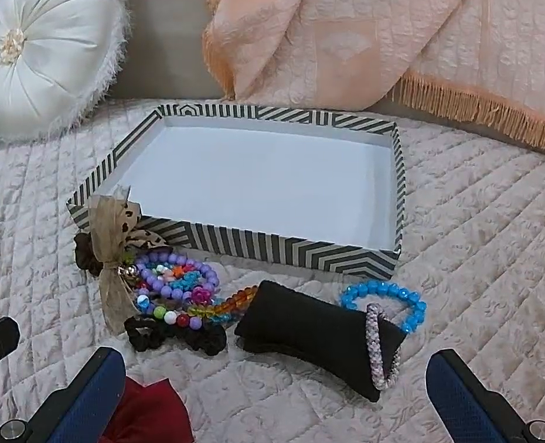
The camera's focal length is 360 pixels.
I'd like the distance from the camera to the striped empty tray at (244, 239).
Roughly 29.6cm.
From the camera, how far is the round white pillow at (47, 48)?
Roughly 46.6cm.
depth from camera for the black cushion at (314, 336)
Roughly 22.1cm.
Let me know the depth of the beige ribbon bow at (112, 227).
Roughly 26.4cm.
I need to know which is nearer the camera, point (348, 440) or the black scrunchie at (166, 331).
Point (348, 440).
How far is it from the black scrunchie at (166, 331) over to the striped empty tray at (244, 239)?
Roughly 9.8cm.
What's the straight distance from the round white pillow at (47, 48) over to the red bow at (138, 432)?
Roughly 58.3cm.
